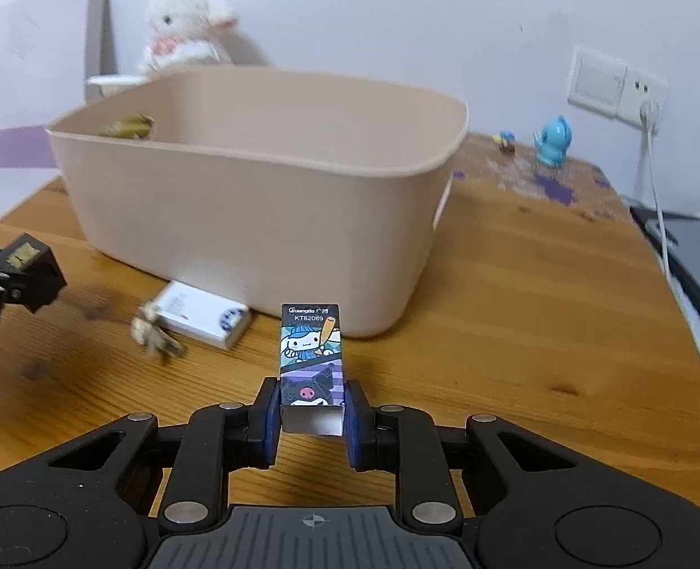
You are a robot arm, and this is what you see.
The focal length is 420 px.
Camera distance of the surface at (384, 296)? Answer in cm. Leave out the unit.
23.1
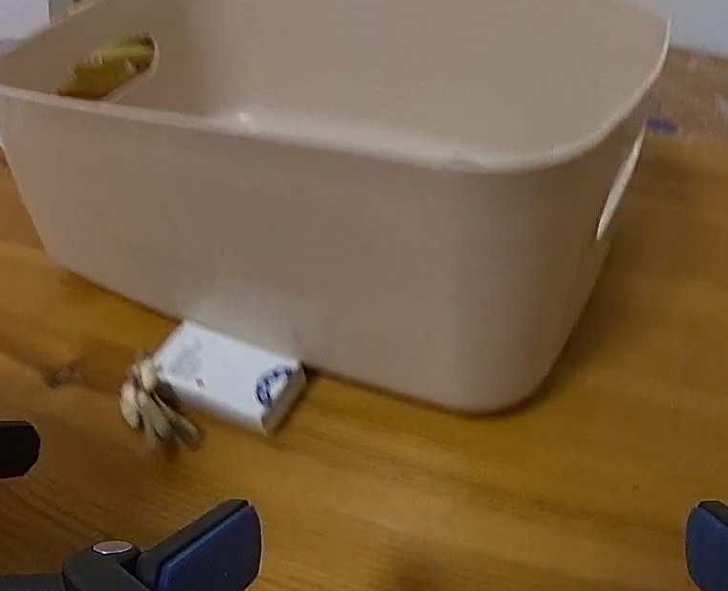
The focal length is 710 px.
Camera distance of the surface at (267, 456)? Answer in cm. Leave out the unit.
26.2
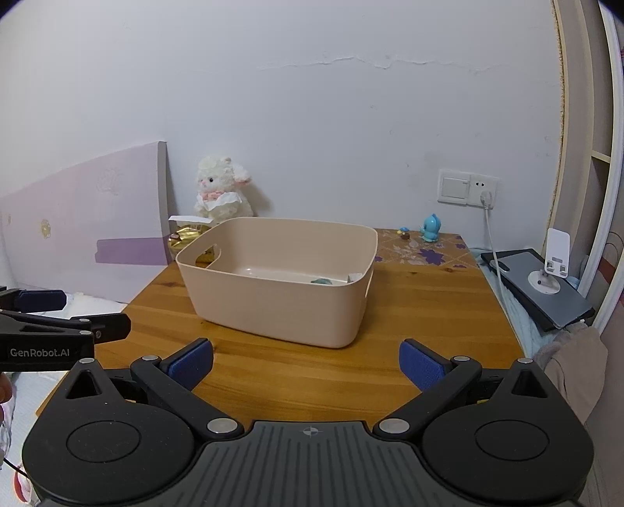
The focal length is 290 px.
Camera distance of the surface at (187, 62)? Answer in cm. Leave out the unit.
60.4
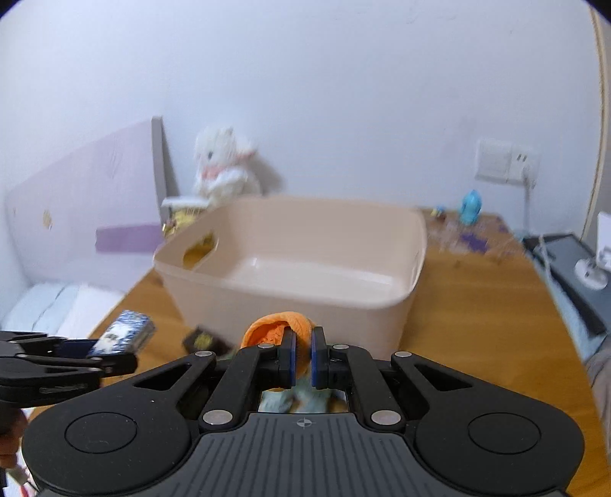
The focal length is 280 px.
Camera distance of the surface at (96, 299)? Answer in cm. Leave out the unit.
87.1
